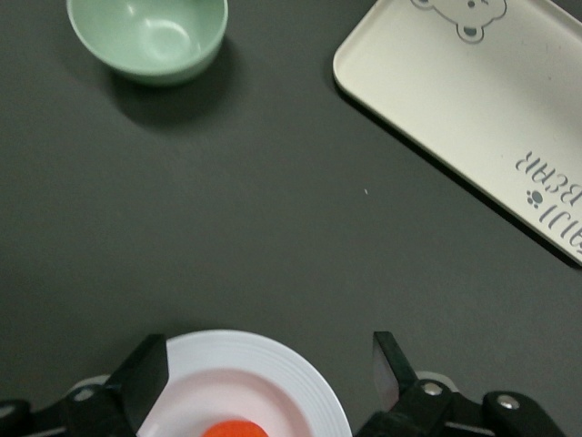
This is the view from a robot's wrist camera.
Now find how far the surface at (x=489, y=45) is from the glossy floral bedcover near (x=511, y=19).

Not in frame

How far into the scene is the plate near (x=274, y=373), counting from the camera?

0.287 meters

